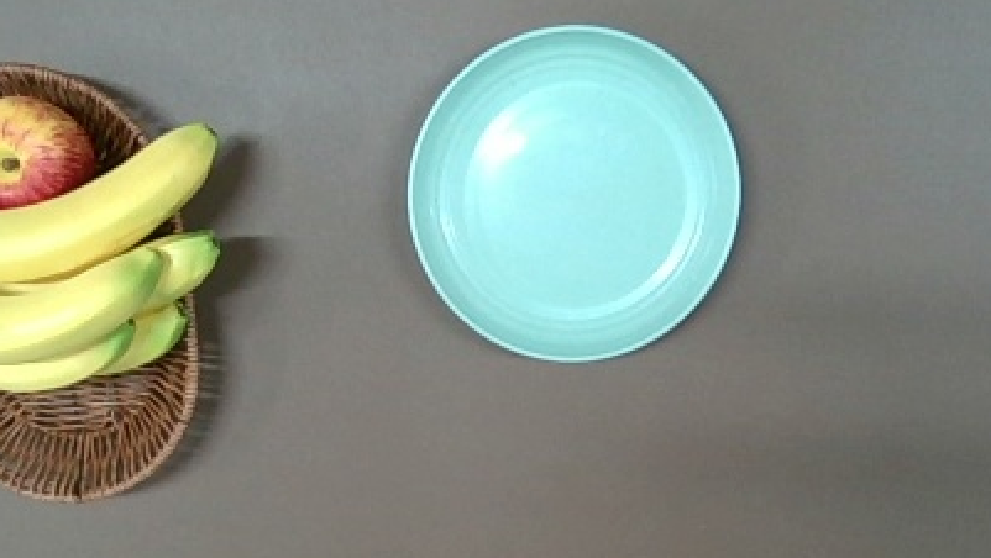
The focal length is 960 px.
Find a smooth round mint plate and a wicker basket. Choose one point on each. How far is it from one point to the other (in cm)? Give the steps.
Smooth round mint plate: at (574, 186), depth ≈ 59.1 cm
Wicker basket: at (85, 440), depth ≈ 65.1 cm
Offset in the image plane ≈ 36.6 cm
Depth offset = 65.1 - 59.1 = 6.0 cm
Distance = √(offset in the image plane² + depth offset²) = √(36.6² + 6.0²) = 37.1 cm
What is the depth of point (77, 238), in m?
0.540
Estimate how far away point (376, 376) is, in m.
0.634
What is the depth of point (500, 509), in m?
0.647
